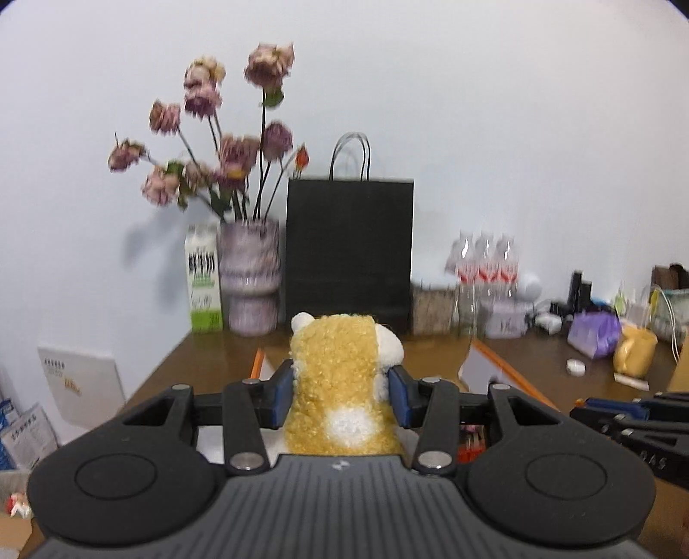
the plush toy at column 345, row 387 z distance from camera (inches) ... 5.1
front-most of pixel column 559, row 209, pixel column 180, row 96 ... pixel column 180, row 96
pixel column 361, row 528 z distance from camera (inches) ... 1.6
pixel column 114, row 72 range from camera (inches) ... 23.7
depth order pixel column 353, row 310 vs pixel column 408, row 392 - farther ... pixel column 353, row 310
